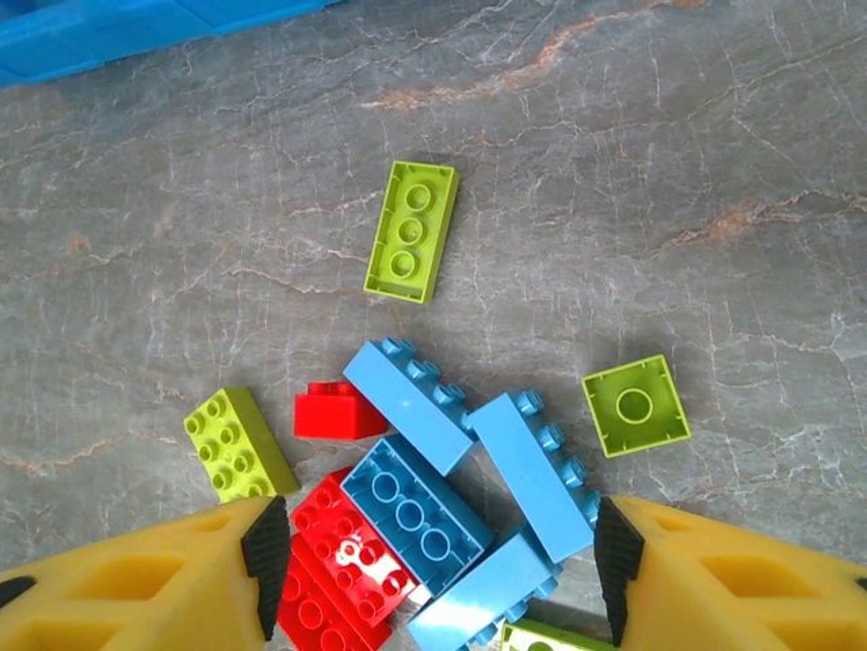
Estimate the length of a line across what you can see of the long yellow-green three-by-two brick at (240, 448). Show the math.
True span ≈ 3.6 cm
Opposite edges: (206, 467), (269, 434)
Apparent span = √((269 − 206)² + (467 − 434)²) = 71 px
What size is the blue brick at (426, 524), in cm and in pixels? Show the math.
True span ≈ 6.3 cm
Opposite edges: (365, 457), (466, 568)
Apparent span = √((466 − 365)² + (568 − 457)²) = 150 px
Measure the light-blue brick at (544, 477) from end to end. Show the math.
True span ≈ 6.3 cm
Opposite edges: (496, 397), (587, 547)
Apparent span = √((587 − 496)² + (547 − 397)²) = 175 px
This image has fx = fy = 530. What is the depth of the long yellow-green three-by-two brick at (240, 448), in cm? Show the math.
Depth = focal length × true span / apparent span = 530 × 3.6 / 71 = 26.9 cm
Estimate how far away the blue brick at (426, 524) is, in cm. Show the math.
Depth = focal length × true span / apparent span = 530 × 6.3 / 150 = 22.3 cm
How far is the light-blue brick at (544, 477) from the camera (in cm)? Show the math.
Depth = focal length × true span / apparent span = 530 × 6.3 / 175 = 19.1 cm
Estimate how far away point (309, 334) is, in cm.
27.7
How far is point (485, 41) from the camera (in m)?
0.256
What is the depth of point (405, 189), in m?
0.255
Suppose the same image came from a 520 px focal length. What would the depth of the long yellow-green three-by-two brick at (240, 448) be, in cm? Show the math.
Depth = focal length × true span / apparent span = 520 × 3.6 / 71 = 26.4 cm
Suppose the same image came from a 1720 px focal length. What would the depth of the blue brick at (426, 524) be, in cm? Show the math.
Depth = focal length × true span / apparent span = 1720 × 6.3 / 150 = 72.2 cm
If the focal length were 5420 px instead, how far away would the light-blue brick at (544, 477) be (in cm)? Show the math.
Depth = focal length × true span / apparent span = 5420 × 6.3 / 175 = 195.1 cm
